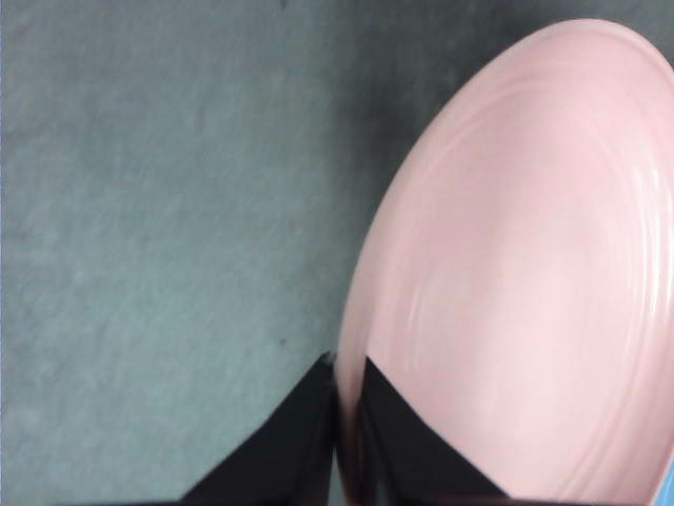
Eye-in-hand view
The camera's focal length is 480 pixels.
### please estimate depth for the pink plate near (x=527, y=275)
~173 mm.

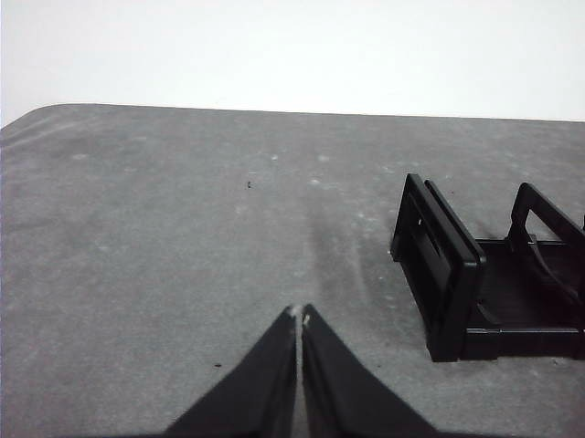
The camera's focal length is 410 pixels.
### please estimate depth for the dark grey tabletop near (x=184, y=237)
~372 mm.

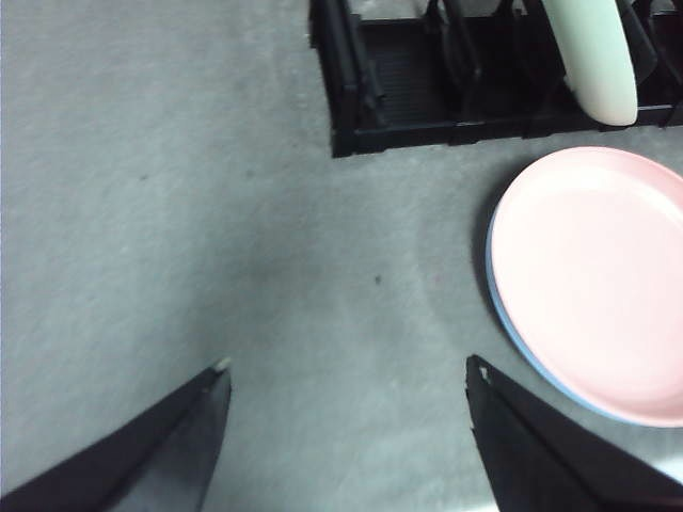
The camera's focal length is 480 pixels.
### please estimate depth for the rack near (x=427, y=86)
~396 mm.

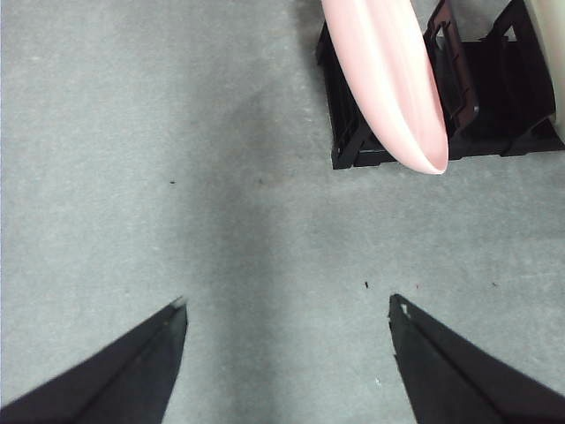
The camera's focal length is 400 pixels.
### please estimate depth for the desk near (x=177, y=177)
~333 mm.

